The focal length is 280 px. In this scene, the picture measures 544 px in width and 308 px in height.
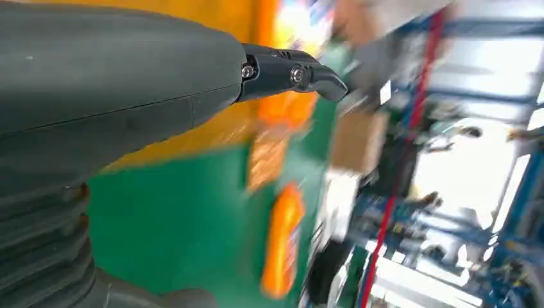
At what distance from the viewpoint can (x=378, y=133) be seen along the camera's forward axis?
2.755 feet

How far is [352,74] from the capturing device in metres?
0.79

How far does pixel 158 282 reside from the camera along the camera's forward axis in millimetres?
385

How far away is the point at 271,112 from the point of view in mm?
453

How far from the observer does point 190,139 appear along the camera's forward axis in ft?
1.19

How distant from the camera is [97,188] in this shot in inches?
10.86
